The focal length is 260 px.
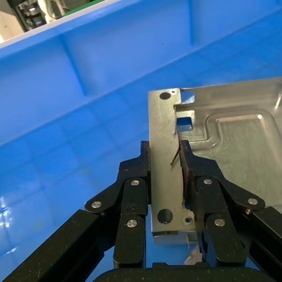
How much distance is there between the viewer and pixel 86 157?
29.2 cm

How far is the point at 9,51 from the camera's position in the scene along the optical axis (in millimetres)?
264

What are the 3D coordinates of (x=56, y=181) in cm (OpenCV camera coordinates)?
(-9.2, 4.4, 27.9)

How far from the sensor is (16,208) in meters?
0.266

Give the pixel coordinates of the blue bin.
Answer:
(4, 117)

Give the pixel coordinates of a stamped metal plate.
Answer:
[233, 147]

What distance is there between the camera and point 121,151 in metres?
0.290

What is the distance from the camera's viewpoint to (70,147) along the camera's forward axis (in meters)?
0.307

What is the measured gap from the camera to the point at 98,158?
0.948 feet

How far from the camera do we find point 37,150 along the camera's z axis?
31.3cm

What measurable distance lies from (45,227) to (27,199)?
0.137 ft

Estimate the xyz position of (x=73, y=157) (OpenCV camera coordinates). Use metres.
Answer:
(-0.077, 0.019, 0.295)

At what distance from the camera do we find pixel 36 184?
0.921ft
